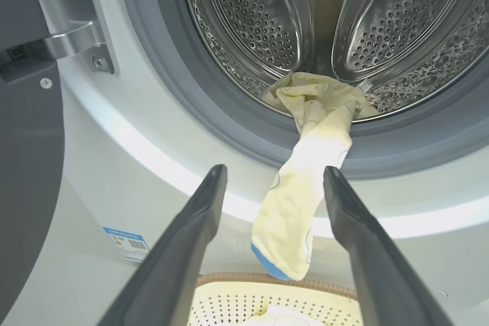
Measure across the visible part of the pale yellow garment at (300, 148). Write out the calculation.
True span ≈ 21.3 cm
Endpoints: (256, 247), (332, 78)
Apparent span = √((332 − 256)² + (247 − 78)²) = 185 px
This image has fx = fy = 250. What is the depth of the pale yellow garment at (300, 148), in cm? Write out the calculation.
Depth = focal length × true span / apparent span = 250 × 21.3 / 185 = 28.8 cm
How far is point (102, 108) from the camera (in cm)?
22.2
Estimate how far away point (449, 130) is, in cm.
21.9
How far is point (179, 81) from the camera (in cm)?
20.1
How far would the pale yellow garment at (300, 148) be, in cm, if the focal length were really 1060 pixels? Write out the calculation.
Depth = focal length × true span / apparent span = 1060 × 21.3 / 185 = 122.0 cm
